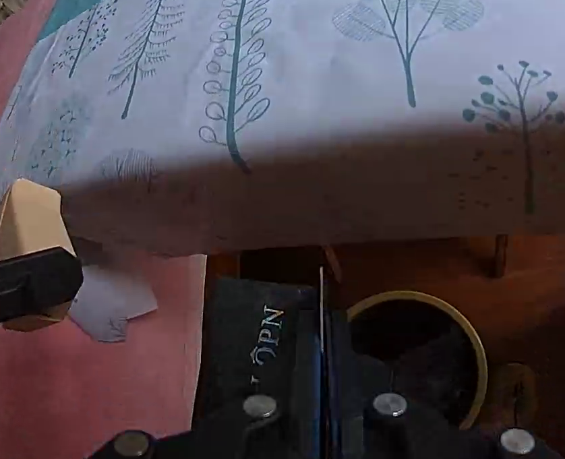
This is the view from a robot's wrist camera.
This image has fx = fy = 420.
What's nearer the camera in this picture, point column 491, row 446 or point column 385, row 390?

point column 491, row 446

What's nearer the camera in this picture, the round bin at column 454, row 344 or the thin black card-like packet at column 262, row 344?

the thin black card-like packet

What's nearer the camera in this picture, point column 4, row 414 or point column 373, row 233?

point column 373, row 233

